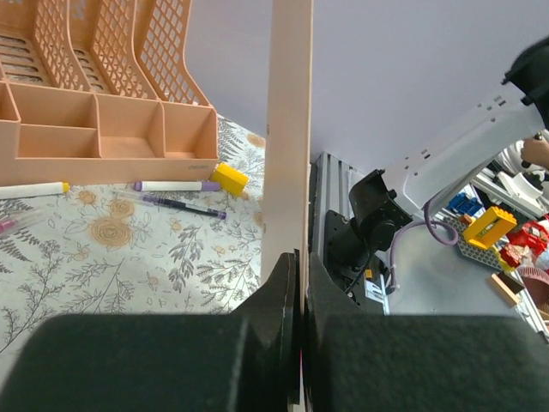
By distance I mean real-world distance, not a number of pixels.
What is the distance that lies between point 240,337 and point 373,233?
47.8cm

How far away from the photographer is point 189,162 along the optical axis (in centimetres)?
52.7

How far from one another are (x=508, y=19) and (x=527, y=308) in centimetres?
60.6

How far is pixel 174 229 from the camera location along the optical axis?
1.573ft

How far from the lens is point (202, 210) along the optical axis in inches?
20.35

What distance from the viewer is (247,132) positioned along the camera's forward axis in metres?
0.74

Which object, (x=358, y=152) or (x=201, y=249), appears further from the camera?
(x=358, y=152)

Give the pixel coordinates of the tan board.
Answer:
(290, 130)

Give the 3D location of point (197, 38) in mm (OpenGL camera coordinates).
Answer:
(-146, 323, -726)

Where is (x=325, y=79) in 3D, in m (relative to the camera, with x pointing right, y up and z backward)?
(0.105, 0.257, -0.745)

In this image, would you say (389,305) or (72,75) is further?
(389,305)

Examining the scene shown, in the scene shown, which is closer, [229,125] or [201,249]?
[201,249]

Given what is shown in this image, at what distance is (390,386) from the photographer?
29 millimetres

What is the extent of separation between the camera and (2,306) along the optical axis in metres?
0.33

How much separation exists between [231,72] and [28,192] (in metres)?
0.46

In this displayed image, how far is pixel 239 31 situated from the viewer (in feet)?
2.33

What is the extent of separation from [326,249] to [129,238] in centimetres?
28.6

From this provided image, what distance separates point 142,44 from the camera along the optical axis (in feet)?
2.25
